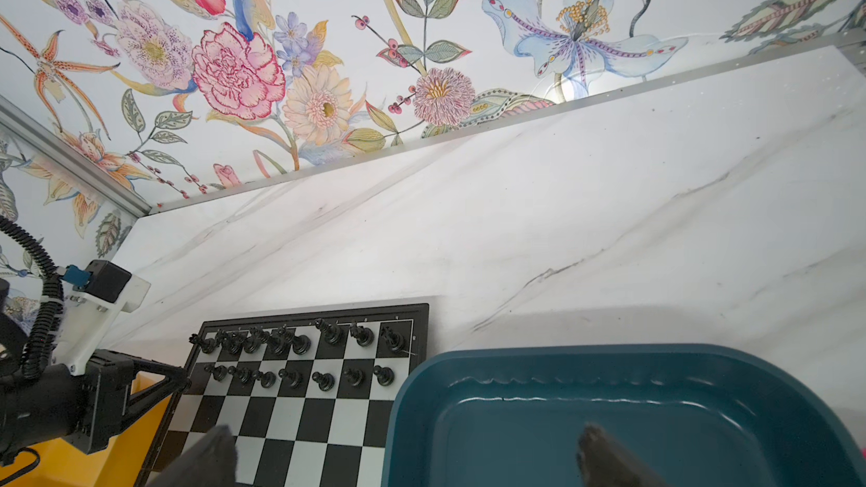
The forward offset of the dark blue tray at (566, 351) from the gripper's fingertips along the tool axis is 116 mm.
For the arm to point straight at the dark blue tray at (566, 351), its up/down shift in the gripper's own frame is 77 mm down.
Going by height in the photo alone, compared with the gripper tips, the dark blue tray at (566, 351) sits higher.
